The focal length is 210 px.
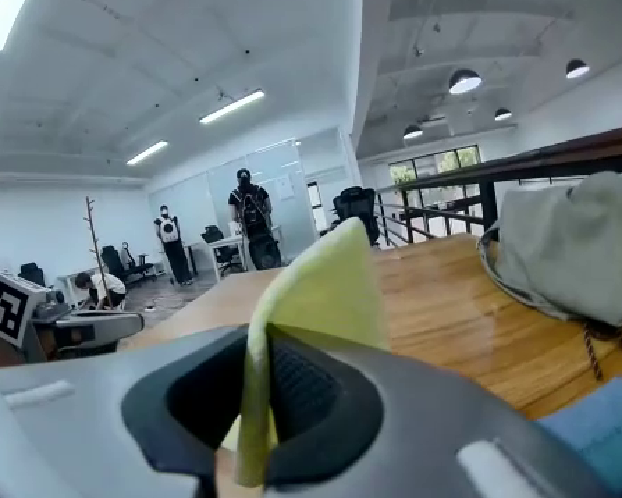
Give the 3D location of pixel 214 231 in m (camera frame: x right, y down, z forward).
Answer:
(-1.774, -0.300, 3.613)

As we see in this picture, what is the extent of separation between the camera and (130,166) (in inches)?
147.52

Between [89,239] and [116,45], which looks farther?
[89,239]

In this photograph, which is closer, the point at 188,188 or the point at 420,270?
the point at 420,270

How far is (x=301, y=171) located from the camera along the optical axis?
3967 mm

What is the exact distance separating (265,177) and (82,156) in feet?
13.557

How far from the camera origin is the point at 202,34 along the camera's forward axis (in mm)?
1745

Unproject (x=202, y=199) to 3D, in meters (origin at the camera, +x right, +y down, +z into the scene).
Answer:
(-2.487, -1.123, 4.306)

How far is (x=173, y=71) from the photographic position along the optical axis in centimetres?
218.2

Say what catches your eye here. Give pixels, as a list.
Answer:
- cloth [323,280]

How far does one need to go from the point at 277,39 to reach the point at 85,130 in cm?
425.8

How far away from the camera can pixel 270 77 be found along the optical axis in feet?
10.478

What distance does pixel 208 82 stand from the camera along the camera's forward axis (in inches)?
109.20

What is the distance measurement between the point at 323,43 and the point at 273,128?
1.889m

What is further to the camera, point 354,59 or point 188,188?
point 188,188

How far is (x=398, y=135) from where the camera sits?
5.546 m

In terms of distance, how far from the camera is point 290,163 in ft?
12.989

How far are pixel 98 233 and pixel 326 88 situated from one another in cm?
592.6
